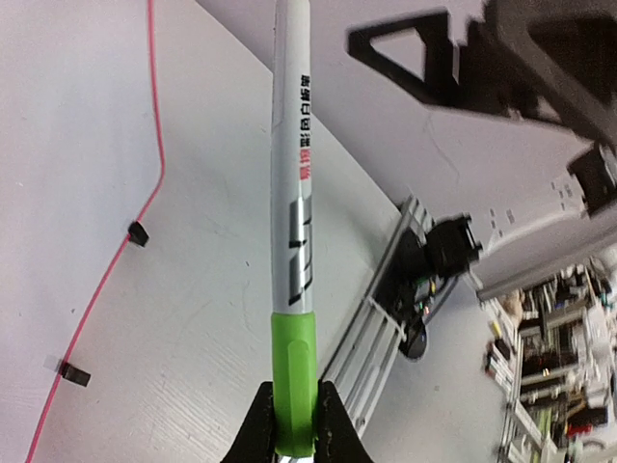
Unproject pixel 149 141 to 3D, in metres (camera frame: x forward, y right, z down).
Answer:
(0.291, -0.147, -0.082)

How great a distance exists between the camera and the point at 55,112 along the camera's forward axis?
0.150 meters

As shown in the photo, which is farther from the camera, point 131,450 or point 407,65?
point 407,65

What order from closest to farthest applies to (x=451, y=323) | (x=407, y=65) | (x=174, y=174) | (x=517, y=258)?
(x=174, y=174)
(x=407, y=65)
(x=451, y=323)
(x=517, y=258)

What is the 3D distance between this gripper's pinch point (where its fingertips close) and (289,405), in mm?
22

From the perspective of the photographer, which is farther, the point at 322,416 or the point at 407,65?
the point at 407,65

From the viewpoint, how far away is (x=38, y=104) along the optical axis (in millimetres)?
133

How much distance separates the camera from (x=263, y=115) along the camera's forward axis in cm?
54.6

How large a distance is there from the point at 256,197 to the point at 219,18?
0.483m

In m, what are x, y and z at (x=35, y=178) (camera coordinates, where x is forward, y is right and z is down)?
(0.150, -0.158, -0.028)

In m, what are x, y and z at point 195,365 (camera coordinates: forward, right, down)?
(0.306, -0.108, 0.143)

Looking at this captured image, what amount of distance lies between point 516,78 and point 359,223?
428 millimetres

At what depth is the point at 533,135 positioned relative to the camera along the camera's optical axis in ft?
1.580

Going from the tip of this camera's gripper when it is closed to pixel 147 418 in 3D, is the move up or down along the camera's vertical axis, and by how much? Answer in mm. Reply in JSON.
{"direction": "down", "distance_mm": 131}

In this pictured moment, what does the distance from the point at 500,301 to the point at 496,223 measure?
0.503 meters

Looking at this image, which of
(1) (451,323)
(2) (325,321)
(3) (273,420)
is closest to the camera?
(3) (273,420)

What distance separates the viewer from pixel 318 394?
8.1cm

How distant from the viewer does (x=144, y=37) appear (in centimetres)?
21.2

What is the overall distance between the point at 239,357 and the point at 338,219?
0.933ft

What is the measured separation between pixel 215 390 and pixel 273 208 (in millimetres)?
296

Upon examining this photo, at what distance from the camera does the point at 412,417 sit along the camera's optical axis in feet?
1.382

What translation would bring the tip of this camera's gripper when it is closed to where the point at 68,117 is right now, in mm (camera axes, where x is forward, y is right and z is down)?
(70, -146, -120)

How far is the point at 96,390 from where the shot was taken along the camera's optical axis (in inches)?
9.30

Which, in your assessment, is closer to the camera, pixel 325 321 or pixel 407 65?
pixel 325 321

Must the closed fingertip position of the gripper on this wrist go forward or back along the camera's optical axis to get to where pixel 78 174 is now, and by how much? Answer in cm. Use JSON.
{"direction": "forward", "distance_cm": 10.1}

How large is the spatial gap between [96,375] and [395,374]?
39.5 cm

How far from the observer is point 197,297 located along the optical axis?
341 millimetres
